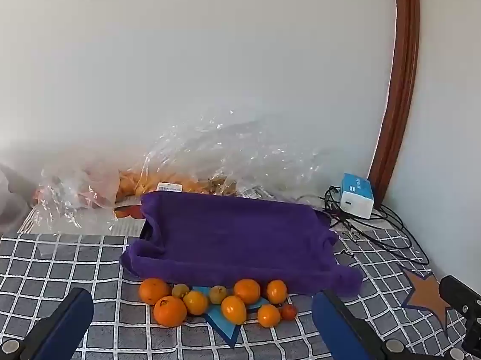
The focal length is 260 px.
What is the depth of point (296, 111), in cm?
60.1
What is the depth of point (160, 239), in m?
0.440
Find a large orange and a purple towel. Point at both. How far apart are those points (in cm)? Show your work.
Large orange: pixel (246, 289), depth ≈ 35.3 cm
Purple towel: pixel (197, 239), depth ≈ 46.8 cm
Difference in the image plane ≈ 9.3 cm
Depth difference = 46.8 - 35.3 = 11.5 cm
Distance = sqrt(difference in the image plane^2 + depth difference^2) = sqrt(9.3^2 + 11.5^2) = 14.8 cm
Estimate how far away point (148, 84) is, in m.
0.537
